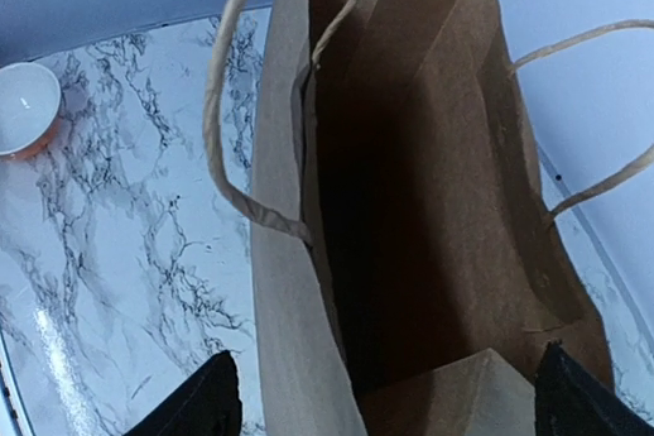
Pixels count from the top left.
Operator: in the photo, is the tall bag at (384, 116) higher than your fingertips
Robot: Yes.
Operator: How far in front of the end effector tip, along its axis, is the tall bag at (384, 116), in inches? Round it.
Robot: 11 inches forward.
